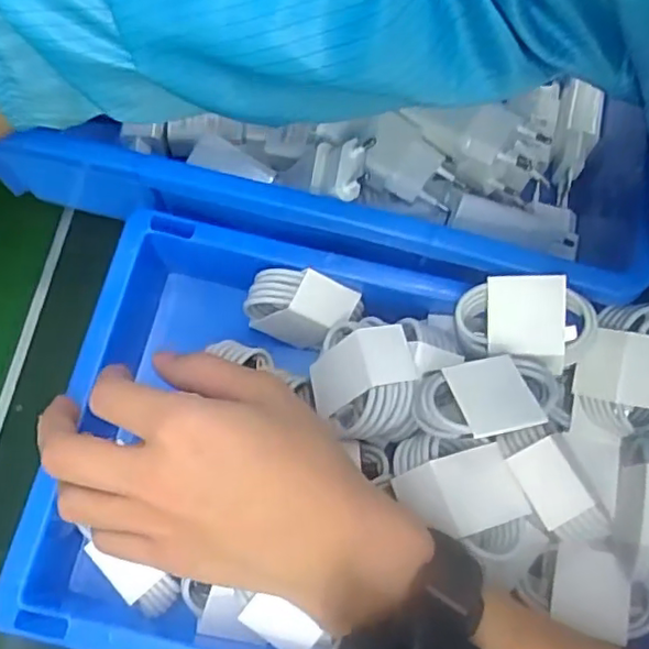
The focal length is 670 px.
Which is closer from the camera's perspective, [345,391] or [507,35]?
[507,35]

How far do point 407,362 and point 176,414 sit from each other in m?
0.121

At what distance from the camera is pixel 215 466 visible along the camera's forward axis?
0.826ft

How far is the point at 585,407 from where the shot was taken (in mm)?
331

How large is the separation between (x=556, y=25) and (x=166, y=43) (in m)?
0.147

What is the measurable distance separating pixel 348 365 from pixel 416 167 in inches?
4.47

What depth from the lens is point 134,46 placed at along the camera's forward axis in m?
0.253

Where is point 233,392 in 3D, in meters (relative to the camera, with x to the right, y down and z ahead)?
(-0.039, 0.029, 0.285)

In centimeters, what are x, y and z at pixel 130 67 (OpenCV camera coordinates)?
(-7.6, -10.0, 26.1)

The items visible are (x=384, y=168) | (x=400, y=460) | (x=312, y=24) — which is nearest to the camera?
(x=312, y=24)

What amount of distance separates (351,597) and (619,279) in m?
0.192

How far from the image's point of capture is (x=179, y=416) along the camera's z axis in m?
0.256

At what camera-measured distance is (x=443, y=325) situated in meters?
0.360

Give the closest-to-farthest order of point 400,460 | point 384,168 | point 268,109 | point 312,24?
point 312,24 < point 268,109 < point 400,460 < point 384,168

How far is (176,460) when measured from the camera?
0.826 feet

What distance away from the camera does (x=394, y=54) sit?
0.236 m

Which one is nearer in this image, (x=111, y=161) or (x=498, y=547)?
(x=498, y=547)

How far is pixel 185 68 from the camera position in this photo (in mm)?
258

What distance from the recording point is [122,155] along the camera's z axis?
1.069 ft

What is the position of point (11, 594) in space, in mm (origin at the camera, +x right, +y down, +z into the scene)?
(-138, 119, 296)

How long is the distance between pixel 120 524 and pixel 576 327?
0.735ft

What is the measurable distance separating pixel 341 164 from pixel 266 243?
0.056 meters

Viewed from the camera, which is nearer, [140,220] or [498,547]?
[498,547]
